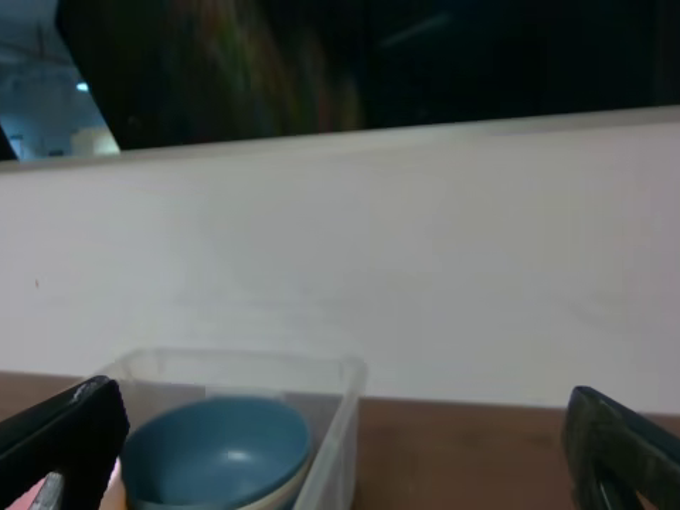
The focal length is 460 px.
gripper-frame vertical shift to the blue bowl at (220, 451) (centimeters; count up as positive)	-28.4
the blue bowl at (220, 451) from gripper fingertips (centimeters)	39.4
